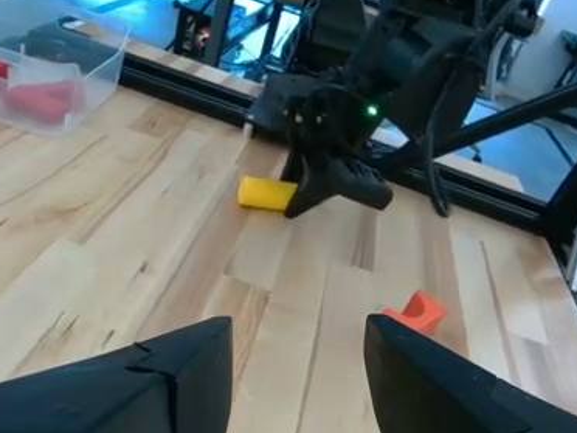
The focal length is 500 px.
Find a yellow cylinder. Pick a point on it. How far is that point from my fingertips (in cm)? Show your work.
Where the fingertips would meet: pixel (299, 339), depth ≈ 11.0 cm
Yellow cylinder: pixel (264, 193), depth ≈ 51.5 cm
Ahead = object depth - fingertip depth = 51.5 - 11.0 = 40.5 cm
Right of the fingertips ≈ 0.1 cm
Down from the fingertips ≈ -7.9 cm
Total distance = sqrt(ahead^2 + right^2 + down^2) = sqrt(40.5^2 + 0.1^2 + (-7.9)^2) = 41.3 cm
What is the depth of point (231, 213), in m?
0.502
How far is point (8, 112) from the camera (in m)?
0.513
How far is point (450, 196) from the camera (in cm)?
65.5
